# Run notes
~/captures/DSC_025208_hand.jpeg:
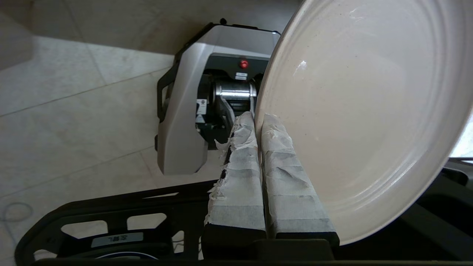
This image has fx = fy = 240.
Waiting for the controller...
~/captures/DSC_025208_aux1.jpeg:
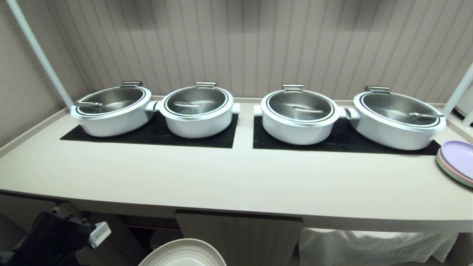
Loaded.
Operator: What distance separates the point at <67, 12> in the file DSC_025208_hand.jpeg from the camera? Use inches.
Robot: 33.1 inches
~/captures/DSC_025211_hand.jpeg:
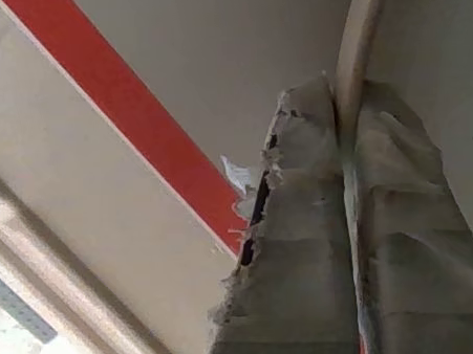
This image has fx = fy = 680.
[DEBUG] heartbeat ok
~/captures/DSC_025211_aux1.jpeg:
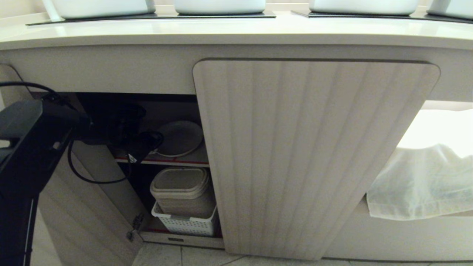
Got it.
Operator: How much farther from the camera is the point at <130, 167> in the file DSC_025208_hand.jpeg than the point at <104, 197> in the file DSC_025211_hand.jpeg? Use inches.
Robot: 36.3 inches
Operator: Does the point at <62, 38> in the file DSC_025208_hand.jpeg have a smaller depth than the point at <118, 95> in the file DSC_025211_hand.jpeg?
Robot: No
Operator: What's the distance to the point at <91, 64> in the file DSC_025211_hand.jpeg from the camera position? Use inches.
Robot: 5.0 inches
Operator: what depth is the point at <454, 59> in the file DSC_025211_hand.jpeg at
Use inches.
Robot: 7.1 inches
